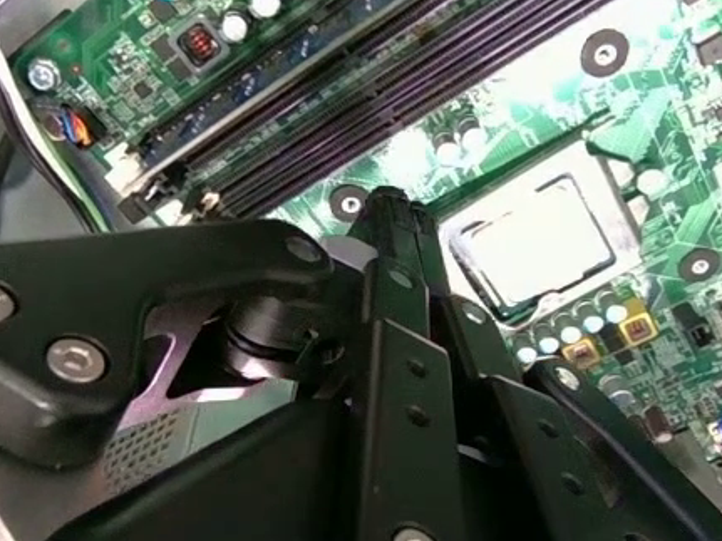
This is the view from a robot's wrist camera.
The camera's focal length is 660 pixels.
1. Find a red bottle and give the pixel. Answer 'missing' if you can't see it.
missing
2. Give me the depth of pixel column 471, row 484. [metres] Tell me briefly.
Looks like 0.088 m.
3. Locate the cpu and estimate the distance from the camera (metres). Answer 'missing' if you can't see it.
column 538, row 237, 0.187 m
